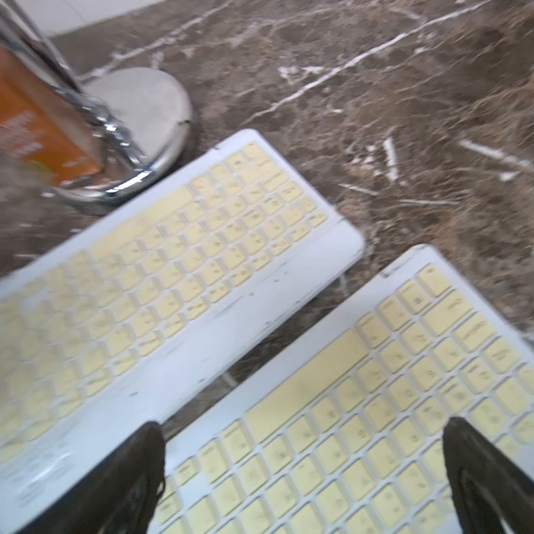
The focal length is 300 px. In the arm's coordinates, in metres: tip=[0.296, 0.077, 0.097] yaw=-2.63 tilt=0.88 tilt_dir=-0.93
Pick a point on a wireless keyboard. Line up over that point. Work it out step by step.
Wireless keyboard: pixel (101, 334)
Going straight down, the gripper lands at: (328, 422)
Offset right in the image ≈ -0.160 m
Offset up in the image ≈ 0.051 m
Image right, in the arm's axes = (cos(yaw), sin(yaw)) = (cos(-2.63), sin(-2.63)) = (-0.872, -0.490)
Image up, in the arm's axes = (-sin(yaw), cos(yaw)) = (0.490, -0.872)
Move = offset right · image right + offset up · image up = -0.160 · (-0.872, -0.490) + 0.051 · (0.490, -0.872) = (0.165, 0.034) m
Target = tip + move = (0.296, 0.077) + (0.165, 0.034) = (0.461, 0.111) m
Distance to move = √(0.165² + 0.034²) = 0.168 m
Lined up before moving (within 0.02 m)? 0.168 ≥ 0.02, so no
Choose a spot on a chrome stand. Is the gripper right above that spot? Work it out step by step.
Chrome stand: pixel (134, 104)
Going straight down, the gripper lands at: (328, 422)
Offset right in the image ≈ -0.167 m
Offset up in the image ≈ 0.239 m
Image right, in the arm's axes = (cos(yaw), sin(yaw)) = (cos(-2.63), sin(-2.63)) = (-0.872, -0.490)
Image up, in the arm's axes = (-sin(yaw), cos(yaw)) = (0.490, -0.872)
Move = offset right · image right + offset up · image up = -0.167 · (-0.872, -0.490) + 0.239 · (0.490, -0.872) = (0.263, -0.127) m
Target = tip + move = (0.296, 0.077) + (0.263, -0.127) = (0.559, -0.050) m
Distance to move = √(0.263² + (-0.127)²) = 0.292 m
Lined up (within 0.02 m)? 0.292 ≥ 0.02, so no
